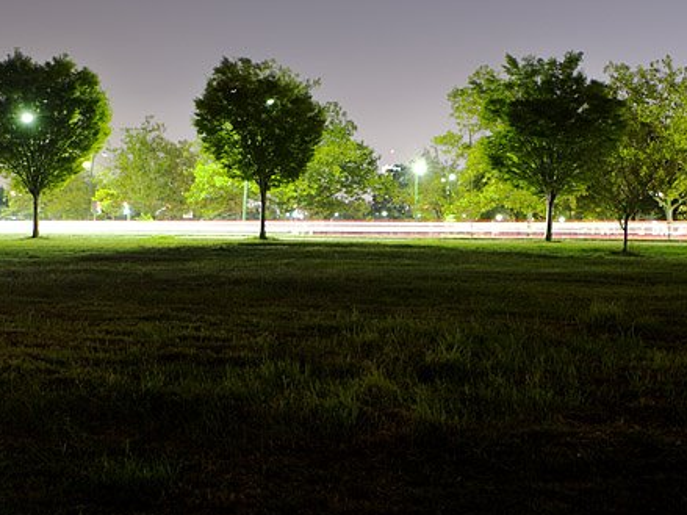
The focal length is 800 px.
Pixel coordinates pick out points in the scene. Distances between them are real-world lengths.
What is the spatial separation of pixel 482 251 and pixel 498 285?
14.7 metres

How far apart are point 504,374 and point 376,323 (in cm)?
333

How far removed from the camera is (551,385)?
7.42 meters

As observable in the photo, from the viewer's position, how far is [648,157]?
1328 inches

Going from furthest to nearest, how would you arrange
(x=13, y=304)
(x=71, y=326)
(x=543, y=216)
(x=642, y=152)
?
1. (x=543, y=216)
2. (x=642, y=152)
3. (x=13, y=304)
4. (x=71, y=326)

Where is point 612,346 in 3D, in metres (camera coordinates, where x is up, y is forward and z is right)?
(-1.04, 9.27, 3.14)

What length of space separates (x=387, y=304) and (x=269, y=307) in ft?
6.58

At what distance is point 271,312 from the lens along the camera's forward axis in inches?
501

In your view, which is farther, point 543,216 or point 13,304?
point 543,216

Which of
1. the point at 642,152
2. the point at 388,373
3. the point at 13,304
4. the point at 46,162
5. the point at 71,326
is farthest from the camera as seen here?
the point at 46,162

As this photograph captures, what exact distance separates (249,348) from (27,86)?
1494 inches

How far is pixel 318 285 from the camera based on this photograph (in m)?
16.9

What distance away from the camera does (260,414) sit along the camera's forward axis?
6.65 metres

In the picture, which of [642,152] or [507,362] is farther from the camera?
[642,152]

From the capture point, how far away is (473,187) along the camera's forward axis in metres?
58.3

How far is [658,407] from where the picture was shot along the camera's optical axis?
6782mm

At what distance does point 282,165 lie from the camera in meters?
40.8

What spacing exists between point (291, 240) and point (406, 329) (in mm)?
34086

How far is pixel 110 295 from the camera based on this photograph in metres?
15.3

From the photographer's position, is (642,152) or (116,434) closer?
(116,434)

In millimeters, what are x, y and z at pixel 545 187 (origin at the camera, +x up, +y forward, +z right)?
(3419, 38883, 9828)

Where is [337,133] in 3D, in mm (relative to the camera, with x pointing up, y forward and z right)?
(10634, 69064, -542)

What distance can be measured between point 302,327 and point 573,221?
5399 cm
